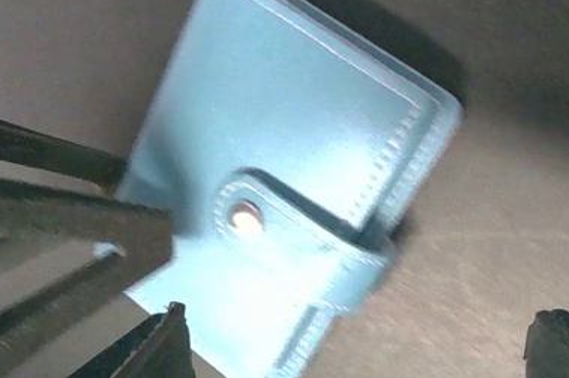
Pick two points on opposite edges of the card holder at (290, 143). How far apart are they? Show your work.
Actual size ≈ 8.0 cm
Opposite edges: (142, 129), (392, 249)
Size in the image = √((392 - 142)² + (249 - 129)²) = 277 px
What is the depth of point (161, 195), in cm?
17.2
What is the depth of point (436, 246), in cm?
15.4
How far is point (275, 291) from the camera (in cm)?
15.8
